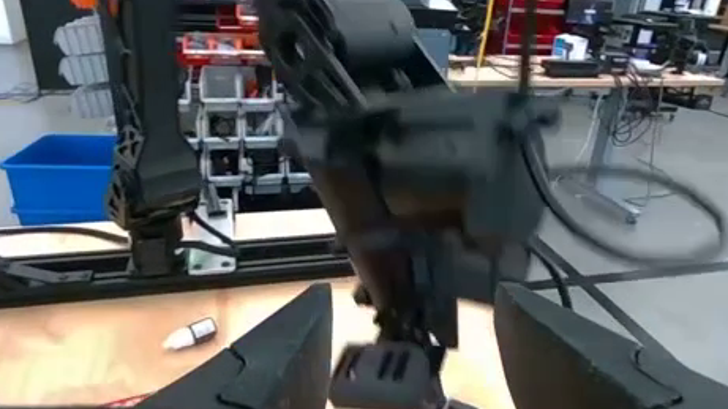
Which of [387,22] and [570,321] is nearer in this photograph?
[570,321]

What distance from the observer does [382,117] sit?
0.247m

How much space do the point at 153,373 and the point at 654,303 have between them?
81.42 inches

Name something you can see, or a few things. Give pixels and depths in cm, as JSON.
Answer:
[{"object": "blue bin", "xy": [68, 172], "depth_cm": 198.5}]

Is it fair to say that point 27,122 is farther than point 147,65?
Yes

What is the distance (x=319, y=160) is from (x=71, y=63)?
8.058ft

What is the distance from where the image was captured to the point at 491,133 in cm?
21.8

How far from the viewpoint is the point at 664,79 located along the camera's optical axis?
2412 mm

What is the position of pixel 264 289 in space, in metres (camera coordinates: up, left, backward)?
(-0.095, 0.110, -0.563)

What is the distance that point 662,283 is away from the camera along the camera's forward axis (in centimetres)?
213.8

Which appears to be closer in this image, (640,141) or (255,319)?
(255,319)

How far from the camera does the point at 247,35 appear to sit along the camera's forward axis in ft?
6.528

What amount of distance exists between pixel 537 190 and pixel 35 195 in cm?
226.0

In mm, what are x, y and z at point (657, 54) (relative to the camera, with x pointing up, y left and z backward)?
(816, -1597, -2785)

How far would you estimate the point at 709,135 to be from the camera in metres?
4.262

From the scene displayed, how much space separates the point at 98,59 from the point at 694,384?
2615 millimetres

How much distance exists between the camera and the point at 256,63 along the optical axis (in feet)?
6.634

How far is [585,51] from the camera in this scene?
2497mm
